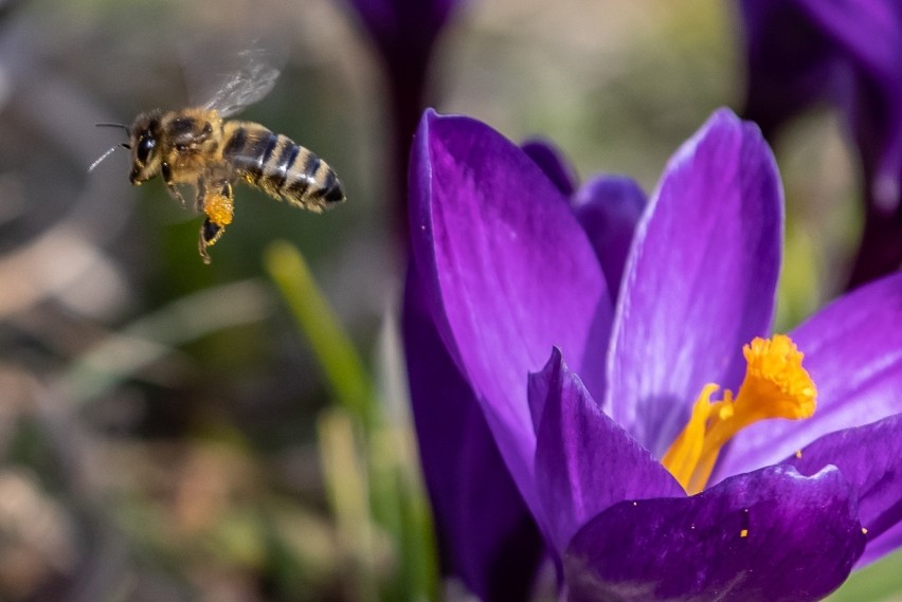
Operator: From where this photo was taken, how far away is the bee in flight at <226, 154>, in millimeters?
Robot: 112
